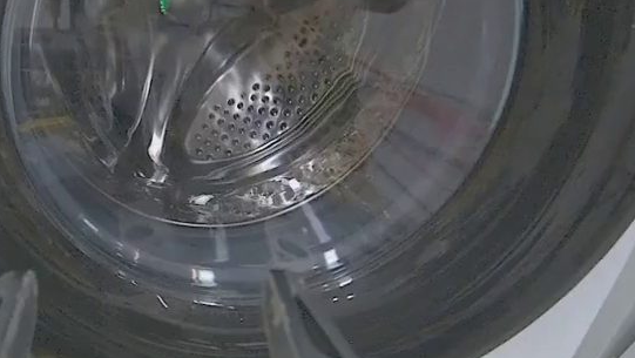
Given pixel <235, 12> and pixel <563, 356>, return the one closer to the camera. pixel <235, 12>
What distance is there between pixel <127, 101> and pixel <331, 217>? [millimetres] Leave out the unit. 172
please estimate depth for pixel <511, 62>
[millimetres] Leave out the unit. 405
